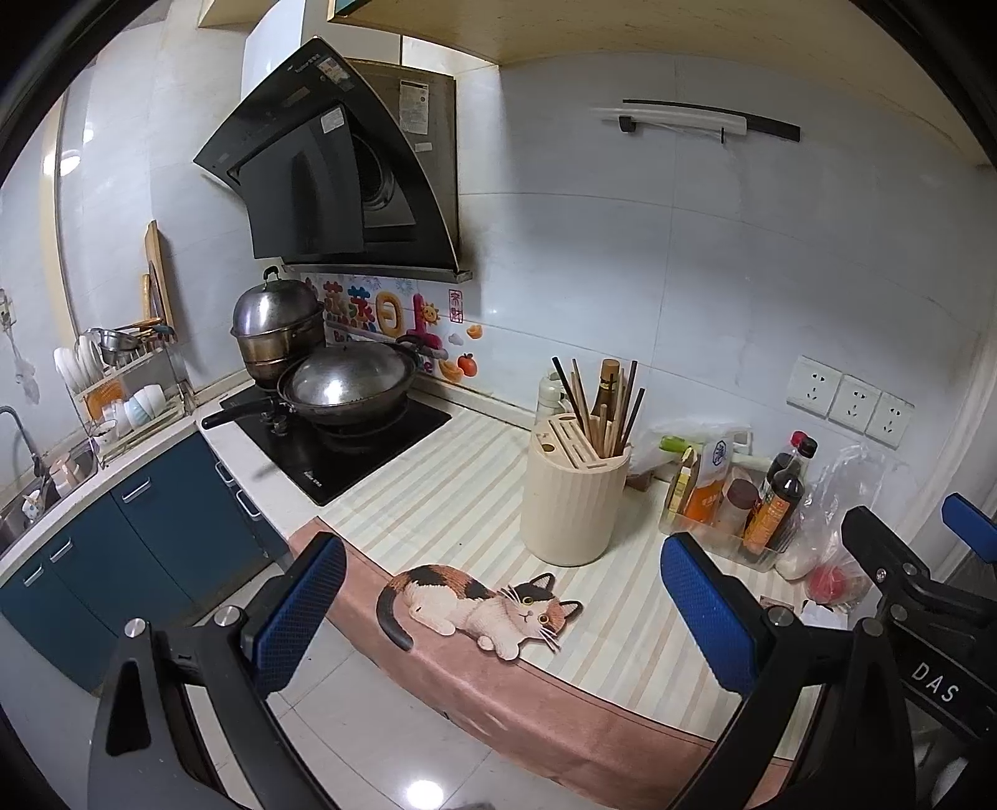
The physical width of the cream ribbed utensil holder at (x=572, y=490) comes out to 13.8 cm.
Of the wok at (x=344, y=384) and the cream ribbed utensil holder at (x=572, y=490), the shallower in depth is the cream ribbed utensil holder.
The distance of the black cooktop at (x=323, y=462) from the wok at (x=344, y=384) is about 18.5 cm.
